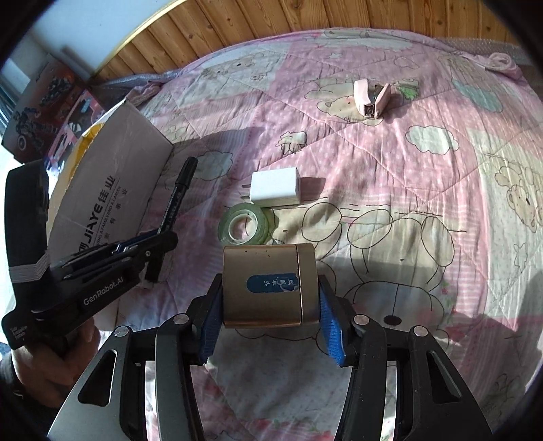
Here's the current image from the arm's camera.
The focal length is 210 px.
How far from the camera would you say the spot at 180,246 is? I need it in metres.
Approx. 0.218 m.
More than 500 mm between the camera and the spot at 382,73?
No.
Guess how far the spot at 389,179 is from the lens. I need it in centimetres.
Approx. 16.5 cm.
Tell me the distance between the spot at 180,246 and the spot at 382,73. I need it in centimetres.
Approx. 36.8 cm.
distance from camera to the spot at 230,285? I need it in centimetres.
Approx. 10.9 cm.
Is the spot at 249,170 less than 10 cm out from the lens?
No.
